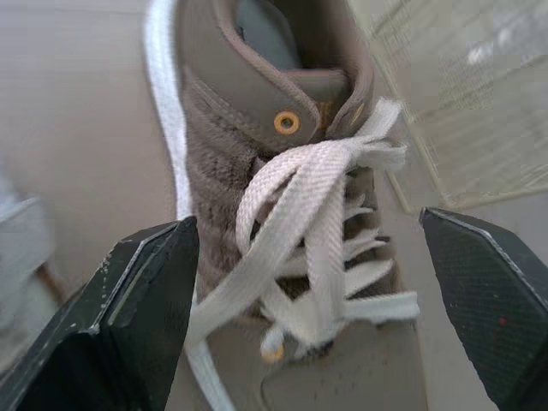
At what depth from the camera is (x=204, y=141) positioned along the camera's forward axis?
125 mm

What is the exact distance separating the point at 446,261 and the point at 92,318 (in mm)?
80

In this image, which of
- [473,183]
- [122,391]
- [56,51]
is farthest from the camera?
[473,183]

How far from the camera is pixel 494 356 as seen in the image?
6.7cm

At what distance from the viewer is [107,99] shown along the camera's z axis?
0.510 feet

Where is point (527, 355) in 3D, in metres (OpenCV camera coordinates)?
(0.044, 0.027, 0.059)

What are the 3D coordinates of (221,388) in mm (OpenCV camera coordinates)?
(-22, 74, 135)

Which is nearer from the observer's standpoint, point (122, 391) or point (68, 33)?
point (122, 391)

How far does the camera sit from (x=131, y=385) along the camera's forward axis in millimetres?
60

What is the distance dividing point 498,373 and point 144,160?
5.74 inches

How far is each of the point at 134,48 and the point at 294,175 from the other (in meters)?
0.125

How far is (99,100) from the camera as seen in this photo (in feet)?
0.506

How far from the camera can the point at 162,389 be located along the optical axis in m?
0.069

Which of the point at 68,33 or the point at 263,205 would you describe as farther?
the point at 68,33

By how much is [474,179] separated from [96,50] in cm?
27.4

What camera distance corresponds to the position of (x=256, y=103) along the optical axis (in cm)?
10.3

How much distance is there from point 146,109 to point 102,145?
0.089 feet

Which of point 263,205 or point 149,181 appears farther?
point 149,181

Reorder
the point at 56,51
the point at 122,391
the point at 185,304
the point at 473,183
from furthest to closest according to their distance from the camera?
1. the point at 473,183
2. the point at 56,51
3. the point at 185,304
4. the point at 122,391

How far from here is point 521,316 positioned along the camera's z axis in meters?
0.059

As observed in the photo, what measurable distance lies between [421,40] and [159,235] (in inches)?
11.58

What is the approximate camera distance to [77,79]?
0.152 meters

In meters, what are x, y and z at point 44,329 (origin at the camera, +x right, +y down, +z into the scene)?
(-0.038, 0.021, 0.056)
